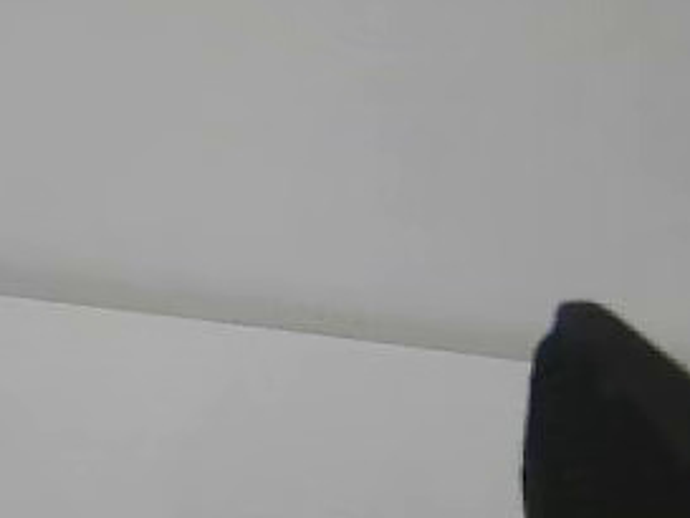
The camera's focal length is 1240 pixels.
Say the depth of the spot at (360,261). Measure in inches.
Somewhere near 20.6 inches.
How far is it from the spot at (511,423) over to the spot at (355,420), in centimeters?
About 5.8 centimeters, straight-line.
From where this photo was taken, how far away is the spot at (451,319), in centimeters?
About 53.7 centimeters from the camera.
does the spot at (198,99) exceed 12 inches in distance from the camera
yes
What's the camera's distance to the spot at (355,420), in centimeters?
Roughly 48.1 centimeters.
